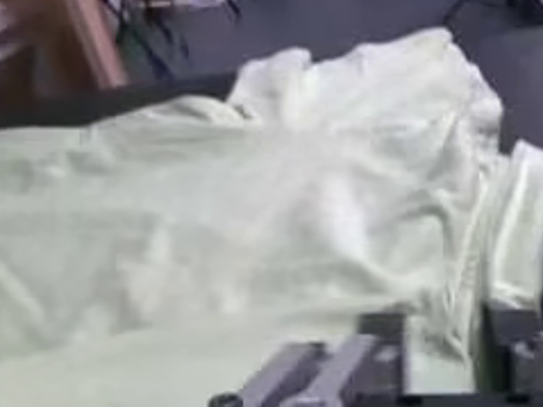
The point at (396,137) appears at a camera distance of 15.0 inches.
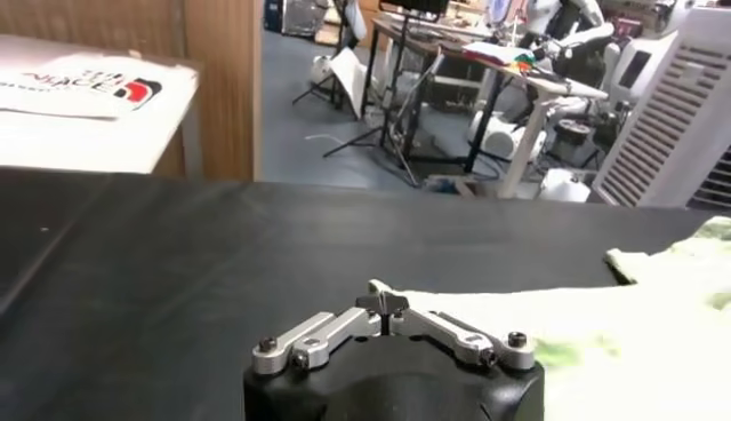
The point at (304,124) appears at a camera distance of 111.9 inches.
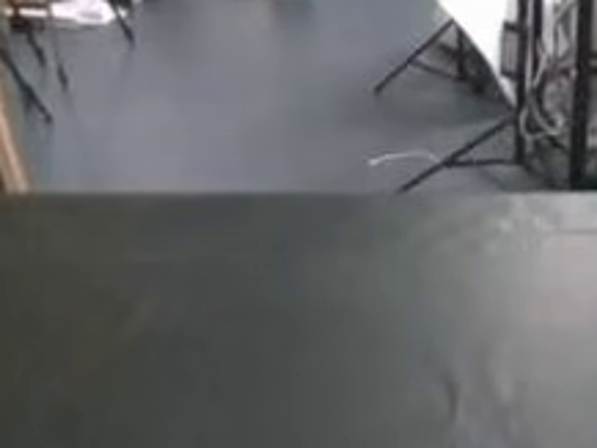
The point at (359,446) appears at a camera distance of 16.4 inches.
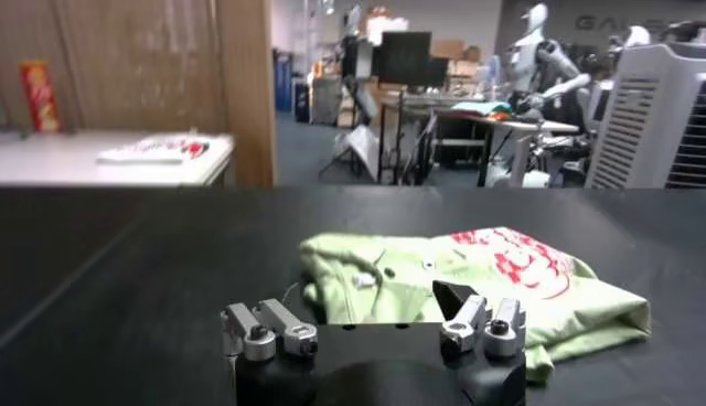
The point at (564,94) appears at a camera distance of 103.8 inches.
